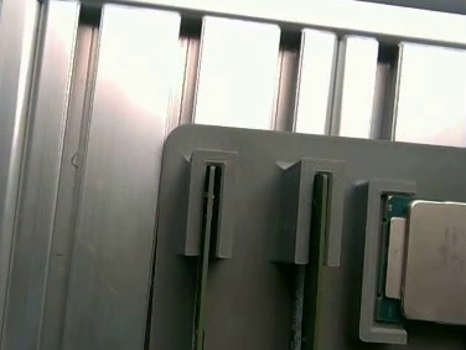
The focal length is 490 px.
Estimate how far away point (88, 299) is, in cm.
18.5
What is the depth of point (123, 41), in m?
0.189
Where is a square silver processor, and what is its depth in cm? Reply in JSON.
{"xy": [455, 279], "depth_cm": 17.0}
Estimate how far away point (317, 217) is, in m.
0.159
